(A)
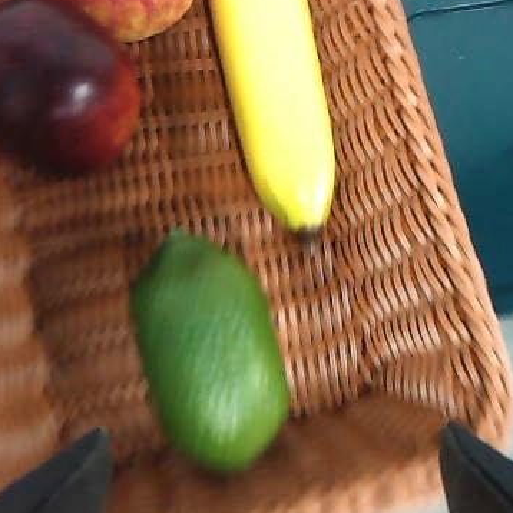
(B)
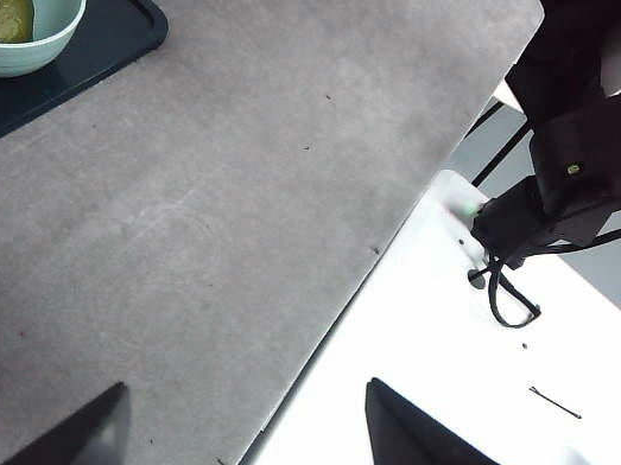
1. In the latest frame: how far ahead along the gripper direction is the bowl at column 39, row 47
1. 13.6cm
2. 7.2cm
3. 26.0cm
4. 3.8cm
3. 26.0cm
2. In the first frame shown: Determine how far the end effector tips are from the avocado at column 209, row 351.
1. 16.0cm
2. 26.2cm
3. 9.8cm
3. 9.8cm
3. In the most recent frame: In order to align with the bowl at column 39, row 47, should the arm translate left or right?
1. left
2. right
1. left
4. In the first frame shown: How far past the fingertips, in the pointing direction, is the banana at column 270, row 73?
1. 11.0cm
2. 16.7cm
2. 16.7cm
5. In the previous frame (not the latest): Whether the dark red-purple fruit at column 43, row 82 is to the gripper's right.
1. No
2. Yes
1. No
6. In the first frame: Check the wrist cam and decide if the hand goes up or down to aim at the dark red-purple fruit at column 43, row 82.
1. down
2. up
2. up
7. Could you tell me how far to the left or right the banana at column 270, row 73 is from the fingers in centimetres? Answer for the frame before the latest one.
left by 0.4cm
